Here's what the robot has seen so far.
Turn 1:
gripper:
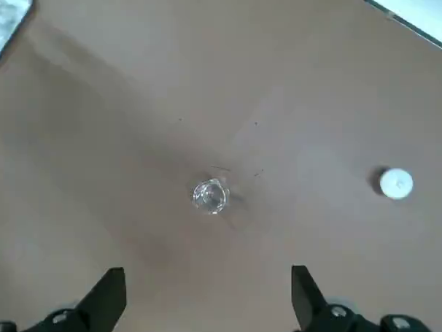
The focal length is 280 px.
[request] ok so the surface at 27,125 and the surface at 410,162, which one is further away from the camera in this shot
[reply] Farther: the surface at 27,125
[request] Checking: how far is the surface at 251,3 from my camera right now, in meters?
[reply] That's 0.563 m.
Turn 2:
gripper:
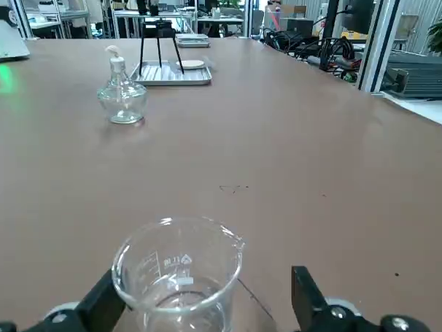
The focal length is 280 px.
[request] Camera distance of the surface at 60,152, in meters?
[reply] 0.375 m from the camera.
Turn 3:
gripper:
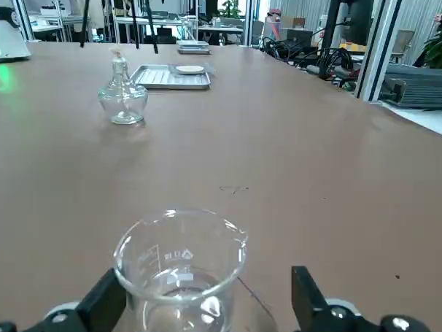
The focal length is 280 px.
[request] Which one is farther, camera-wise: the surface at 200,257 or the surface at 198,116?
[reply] The surface at 198,116 lies farther out.
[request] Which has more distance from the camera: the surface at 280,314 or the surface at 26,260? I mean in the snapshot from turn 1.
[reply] That would be the surface at 26,260.
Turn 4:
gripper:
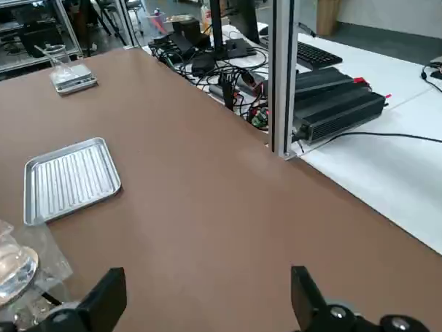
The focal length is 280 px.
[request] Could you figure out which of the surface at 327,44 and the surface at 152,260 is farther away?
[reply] The surface at 327,44, it's more distant.
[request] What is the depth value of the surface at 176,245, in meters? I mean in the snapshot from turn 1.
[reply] Roughly 0.588 m.
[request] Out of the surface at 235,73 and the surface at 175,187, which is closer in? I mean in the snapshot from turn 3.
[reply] The surface at 175,187 is nearer the lens.
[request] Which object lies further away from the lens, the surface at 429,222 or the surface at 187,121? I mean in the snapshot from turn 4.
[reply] That would be the surface at 187,121.
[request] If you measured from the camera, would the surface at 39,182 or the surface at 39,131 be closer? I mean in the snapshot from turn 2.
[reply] That's the surface at 39,182.
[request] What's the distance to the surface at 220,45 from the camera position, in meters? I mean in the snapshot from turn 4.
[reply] 1.222 m.
